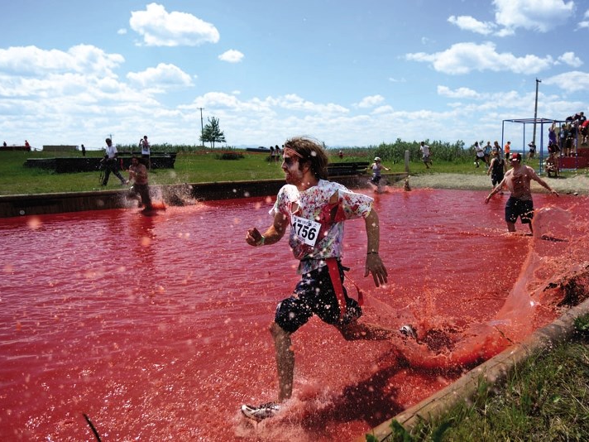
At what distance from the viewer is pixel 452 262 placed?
742 cm

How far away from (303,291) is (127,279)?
4512 millimetres

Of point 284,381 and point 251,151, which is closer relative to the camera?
point 284,381

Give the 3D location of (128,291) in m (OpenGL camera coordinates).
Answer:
(-2.30, -0.98, -6.30)

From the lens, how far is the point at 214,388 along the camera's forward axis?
3.69 meters

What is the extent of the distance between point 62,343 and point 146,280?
218 cm

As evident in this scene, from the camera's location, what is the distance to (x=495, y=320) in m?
4.41

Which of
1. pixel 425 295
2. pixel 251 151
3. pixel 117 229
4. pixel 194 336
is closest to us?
pixel 194 336

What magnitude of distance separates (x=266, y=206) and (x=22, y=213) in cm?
725

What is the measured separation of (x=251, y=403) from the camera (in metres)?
3.45

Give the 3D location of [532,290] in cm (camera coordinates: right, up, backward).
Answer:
(298, -87, -561)

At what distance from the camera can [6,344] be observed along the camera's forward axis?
4.68 metres

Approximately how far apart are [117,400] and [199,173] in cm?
2088

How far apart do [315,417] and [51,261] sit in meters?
6.45

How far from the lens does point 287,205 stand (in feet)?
11.2

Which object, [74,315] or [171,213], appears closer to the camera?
[74,315]

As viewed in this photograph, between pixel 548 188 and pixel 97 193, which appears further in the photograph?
pixel 97 193

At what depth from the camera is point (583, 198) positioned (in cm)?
1531

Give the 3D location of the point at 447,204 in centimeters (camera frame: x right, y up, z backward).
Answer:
(508, 53, -1486)

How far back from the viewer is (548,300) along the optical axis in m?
5.28

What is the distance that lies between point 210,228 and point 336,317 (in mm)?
8122

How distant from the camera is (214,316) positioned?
525 centimetres

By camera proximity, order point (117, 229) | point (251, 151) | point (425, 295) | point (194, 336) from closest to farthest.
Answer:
1. point (194, 336)
2. point (425, 295)
3. point (117, 229)
4. point (251, 151)
